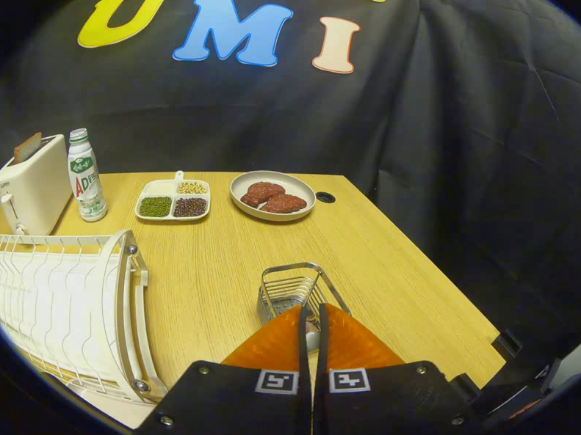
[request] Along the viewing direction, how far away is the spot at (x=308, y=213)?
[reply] approximately 50.0cm
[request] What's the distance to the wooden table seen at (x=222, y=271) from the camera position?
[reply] approximately 34.2cm
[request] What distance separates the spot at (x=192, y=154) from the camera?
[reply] approximately 71.7cm
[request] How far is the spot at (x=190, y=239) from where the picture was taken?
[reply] approximately 38.9cm
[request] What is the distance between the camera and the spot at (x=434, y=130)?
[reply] approximately 76.4cm
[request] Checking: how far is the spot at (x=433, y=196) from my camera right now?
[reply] approximately 82.1cm
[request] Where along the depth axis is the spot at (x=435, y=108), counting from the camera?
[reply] approximately 73.6cm
